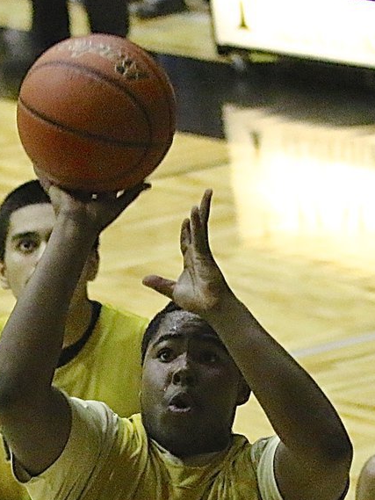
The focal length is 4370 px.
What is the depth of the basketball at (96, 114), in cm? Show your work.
Opposite edges: (95, 34), (95, 194)
True size ~ 26.6 cm
Apparent size = 194 - 34 = 160 px
Depth = focal length * true size / apparent size = 4370 * 26.6 / 160 = 726.5 cm
